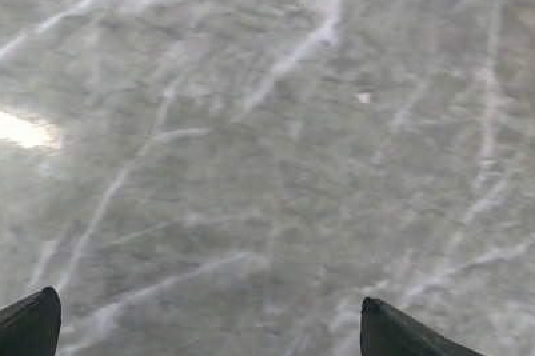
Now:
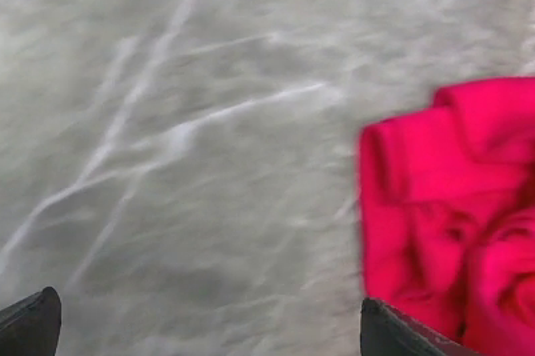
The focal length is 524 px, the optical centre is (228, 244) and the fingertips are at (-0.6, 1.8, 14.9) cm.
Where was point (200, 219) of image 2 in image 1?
out of view
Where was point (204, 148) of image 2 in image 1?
[129, 326]
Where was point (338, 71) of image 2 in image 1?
[262, 238]
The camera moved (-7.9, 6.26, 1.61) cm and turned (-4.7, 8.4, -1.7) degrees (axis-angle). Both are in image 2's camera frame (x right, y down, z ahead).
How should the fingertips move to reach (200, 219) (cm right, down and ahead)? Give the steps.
Same point in image 1: out of view, so can't triangulate
Estimated depth ≈ 24.9 cm
Right of the camera = (x − centre x) × depth / focal length = (200 − 228) × 24.9 / 524 = -1.3 cm
Down from the camera = (y − centre y) × depth / focal length = (219 − 244) × 24.9 / 524 = -1.2 cm
From the fingertips = (right, down, depth) − fingertips = (-1.3, -1.2, 24.9) − (-0.6, 1.8, 14.9) = (-0.7, -3.0, 10.0) cm
If I closed now, would that point be between the fingertips? no
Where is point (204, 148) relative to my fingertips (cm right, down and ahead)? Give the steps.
Same point in image 1: (129, 326)
Lens distortion: small
Without the rotation = (129, 326) rotated by (4.7, -8.4, 1.7) degrees = (46, 281)
Parallax in x = 46 − 204 = -158 px
Pixels from centre = 46 − 228 = -182 px
Depth = (focal length × move right − pixels from centre × move ahead) / parallax = (524 × (-7.9) − (-182) × 1.61) / (-158) = (-4139.6 − (-293.02)) / (-158) = -3846.58 / (-158) = 24.3 cm
Right of the camera = (x − centre x) × depth / focal length = (204 − 228) × 24.3 / 524 = -1.1 cm
Down from the camera = (y − centre y) × depth / focal length = (148 − 244) × 24.3 / 524 = -4.5 cm
From the fingertips = (right, down, depth) − fingertips = (-1.1, -4.5, 24.3) − (-0.6, 1.8, 14.9) = (-0.5, -6.3, 9.4) cm
If I closed now, would that point be between the fingertips? no
